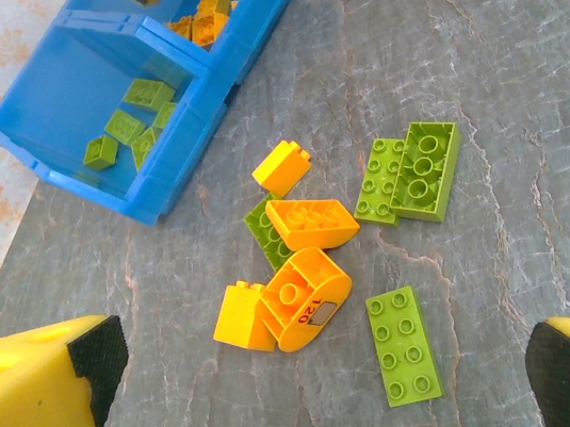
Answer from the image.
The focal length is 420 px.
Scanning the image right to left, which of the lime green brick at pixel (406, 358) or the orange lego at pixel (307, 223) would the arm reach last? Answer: the orange lego
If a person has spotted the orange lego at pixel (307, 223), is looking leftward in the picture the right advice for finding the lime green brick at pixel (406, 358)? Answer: no
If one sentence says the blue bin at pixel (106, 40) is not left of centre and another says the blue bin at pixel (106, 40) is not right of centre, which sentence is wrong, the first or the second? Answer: the first
